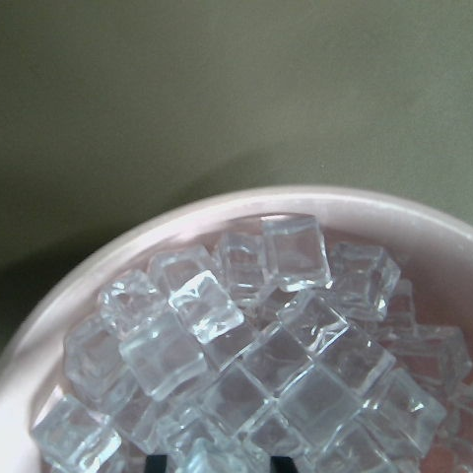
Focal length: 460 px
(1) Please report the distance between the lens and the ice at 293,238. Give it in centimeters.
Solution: Depth: 16.8 cm.
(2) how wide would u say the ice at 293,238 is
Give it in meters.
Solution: Approximately 0.022 m.
